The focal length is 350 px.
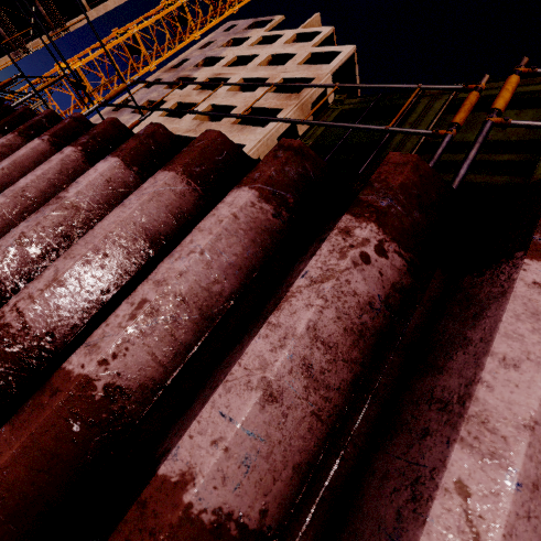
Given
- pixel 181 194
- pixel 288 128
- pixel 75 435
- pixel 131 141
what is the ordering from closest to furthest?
pixel 75 435 < pixel 181 194 < pixel 131 141 < pixel 288 128

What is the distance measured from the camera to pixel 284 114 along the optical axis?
21707mm

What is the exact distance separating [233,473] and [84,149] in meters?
2.17

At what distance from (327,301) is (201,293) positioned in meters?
0.46

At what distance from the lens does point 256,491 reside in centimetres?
80

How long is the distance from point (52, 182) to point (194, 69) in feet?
116

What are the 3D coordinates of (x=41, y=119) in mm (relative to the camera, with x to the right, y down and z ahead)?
(-1884, -1243, 2819)

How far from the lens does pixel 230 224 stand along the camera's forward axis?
131cm

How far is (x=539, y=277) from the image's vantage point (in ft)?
2.78

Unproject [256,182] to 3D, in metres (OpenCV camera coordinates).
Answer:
(-0.06, -0.36, 1.41)

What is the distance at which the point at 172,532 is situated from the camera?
2.41ft

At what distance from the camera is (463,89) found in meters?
2.17

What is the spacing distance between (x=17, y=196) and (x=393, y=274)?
2115 millimetres

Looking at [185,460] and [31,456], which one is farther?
[31,456]

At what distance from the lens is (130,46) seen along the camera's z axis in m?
24.9

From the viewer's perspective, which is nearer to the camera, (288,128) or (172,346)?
(172,346)

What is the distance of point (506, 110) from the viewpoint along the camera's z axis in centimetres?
287

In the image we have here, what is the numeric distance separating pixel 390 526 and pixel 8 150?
10.9 ft

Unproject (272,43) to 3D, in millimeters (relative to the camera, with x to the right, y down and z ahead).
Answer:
(172, -22039, 33352)

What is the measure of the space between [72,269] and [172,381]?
670 mm

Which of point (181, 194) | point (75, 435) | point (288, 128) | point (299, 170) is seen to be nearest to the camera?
point (75, 435)

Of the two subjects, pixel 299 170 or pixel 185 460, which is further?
pixel 299 170

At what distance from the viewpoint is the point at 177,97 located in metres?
28.6
